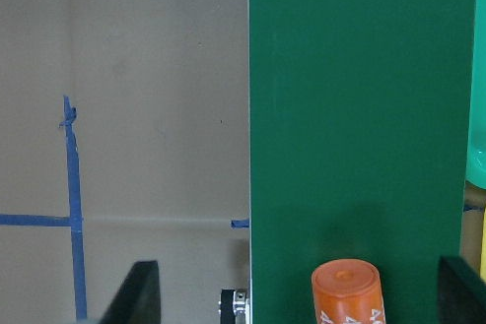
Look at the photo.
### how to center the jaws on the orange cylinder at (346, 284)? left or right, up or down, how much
right 4.0 cm / down 6.6 cm

